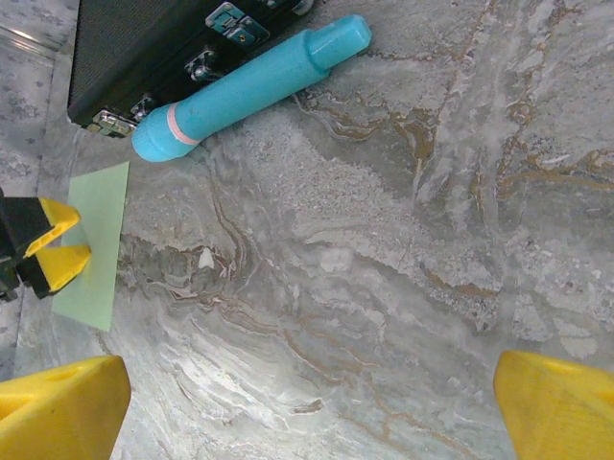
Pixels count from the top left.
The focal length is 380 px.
Input: Depth reading at pixel x=147, y=21 (millimeters)?
Output: 284 millimeters
Input: Depth reading at pixel x=488, y=37 (millimeters)?
Output: 188 millimeters
Input: Depth reading at pixel x=278, y=55 (millimeters)?
Output: 241 millimeters
Input: Depth reading at pixel x=115, y=321 (millimeters)?
Output: 409 millimeters
Input: Depth reading at pixel x=307, y=361 (millimeters)?
Output: 235 millimeters
Input: Depth reading at pixel x=318, y=72 (millimeters)?
Output: 239 millimeters
